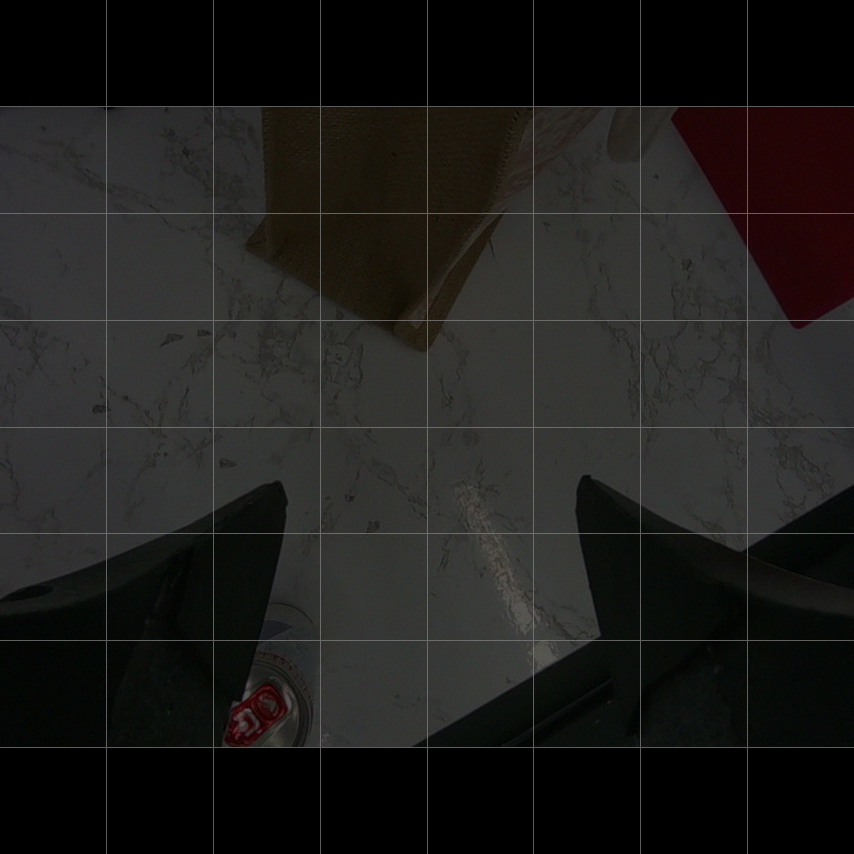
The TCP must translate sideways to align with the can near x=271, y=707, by 62 mm to the left.
